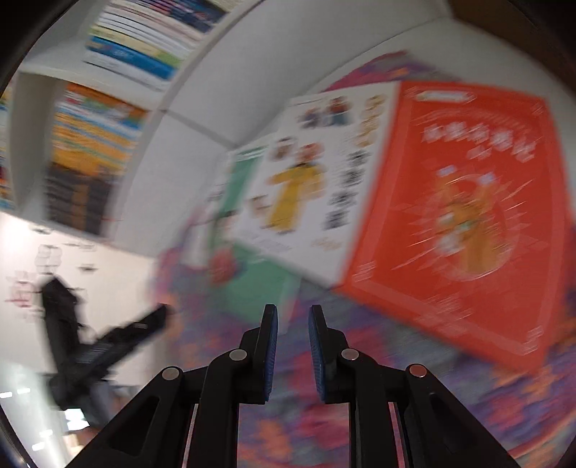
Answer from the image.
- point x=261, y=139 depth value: 30.8 centimeters
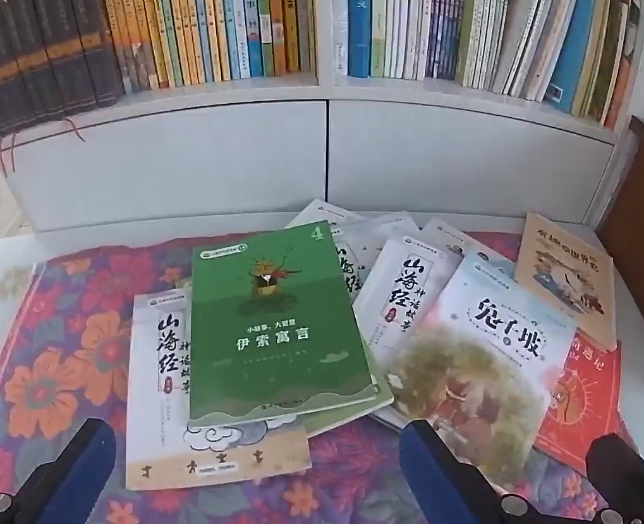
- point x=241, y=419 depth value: 30.7 centimeters
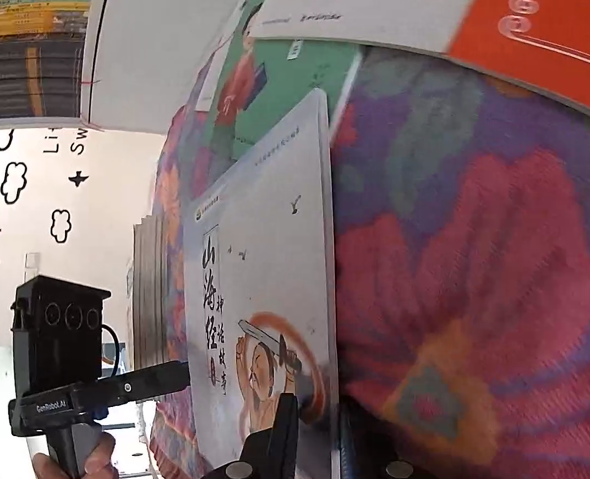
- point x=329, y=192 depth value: 12.3 centimeters
